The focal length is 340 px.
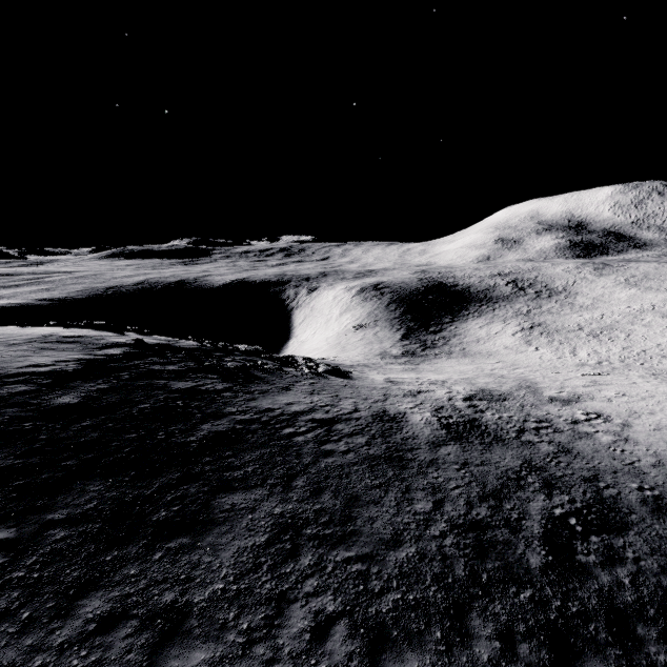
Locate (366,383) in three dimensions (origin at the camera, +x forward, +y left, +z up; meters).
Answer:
(24.23, -2.38, -3.65)

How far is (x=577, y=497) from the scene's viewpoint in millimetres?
12633

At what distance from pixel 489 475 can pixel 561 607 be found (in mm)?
5247

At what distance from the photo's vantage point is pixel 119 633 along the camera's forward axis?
6.43 meters

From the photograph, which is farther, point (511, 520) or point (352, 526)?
point (511, 520)

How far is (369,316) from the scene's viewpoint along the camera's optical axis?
235 feet

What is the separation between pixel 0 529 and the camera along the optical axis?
8044mm

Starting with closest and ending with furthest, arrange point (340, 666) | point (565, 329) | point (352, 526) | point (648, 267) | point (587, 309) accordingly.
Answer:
1. point (340, 666)
2. point (352, 526)
3. point (565, 329)
4. point (587, 309)
5. point (648, 267)

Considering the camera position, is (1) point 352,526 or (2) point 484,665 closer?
(2) point 484,665

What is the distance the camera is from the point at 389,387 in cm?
2376

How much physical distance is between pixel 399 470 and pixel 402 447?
5.96ft

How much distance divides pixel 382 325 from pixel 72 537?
6086cm

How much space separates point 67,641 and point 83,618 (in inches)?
15.9

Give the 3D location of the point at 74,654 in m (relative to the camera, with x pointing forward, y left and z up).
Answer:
(6.01, 4.65, -5.78)

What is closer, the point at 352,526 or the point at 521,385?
the point at 352,526

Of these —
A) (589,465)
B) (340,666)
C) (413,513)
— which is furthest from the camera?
(589,465)

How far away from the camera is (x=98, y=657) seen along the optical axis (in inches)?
238

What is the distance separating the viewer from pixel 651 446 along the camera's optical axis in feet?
54.5

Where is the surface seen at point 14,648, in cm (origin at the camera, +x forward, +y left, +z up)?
(596, 568, -562)

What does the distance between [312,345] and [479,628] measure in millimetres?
64031

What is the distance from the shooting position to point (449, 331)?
62193 millimetres

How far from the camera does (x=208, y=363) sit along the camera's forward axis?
20348 mm

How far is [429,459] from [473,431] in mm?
4464
